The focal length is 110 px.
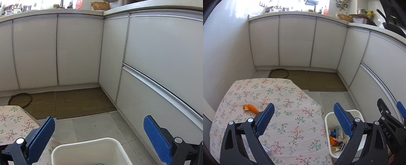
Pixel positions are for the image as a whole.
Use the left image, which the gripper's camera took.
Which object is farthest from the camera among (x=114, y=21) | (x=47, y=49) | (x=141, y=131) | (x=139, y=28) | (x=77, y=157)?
(x=47, y=49)

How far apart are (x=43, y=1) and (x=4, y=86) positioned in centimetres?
115.3

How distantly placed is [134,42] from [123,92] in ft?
1.052

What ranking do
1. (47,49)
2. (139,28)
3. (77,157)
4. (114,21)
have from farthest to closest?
(47,49) → (114,21) → (139,28) → (77,157)

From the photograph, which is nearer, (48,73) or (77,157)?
(77,157)

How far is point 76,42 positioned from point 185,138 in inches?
38.02

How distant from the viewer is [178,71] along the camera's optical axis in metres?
0.332

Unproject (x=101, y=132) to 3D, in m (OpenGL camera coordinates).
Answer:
(0.000, -0.324, -0.672)

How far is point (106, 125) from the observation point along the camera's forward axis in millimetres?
730

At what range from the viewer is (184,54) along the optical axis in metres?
0.298

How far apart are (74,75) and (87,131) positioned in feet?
1.789

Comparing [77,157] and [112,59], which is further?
[112,59]

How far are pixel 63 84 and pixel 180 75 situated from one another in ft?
3.106

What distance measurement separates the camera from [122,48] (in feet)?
2.202

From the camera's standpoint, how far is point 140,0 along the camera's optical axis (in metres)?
0.587

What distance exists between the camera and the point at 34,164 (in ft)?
0.679

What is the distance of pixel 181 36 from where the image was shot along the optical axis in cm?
29.2

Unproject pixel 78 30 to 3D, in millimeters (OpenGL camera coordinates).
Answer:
(-192, 442, -842)

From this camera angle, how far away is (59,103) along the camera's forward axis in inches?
35.29

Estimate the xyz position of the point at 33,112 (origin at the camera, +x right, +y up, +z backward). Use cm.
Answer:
(-54.2, -23.5, -73.5)

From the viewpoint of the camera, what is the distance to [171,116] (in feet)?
1.185

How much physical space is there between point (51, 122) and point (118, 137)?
0.651 m
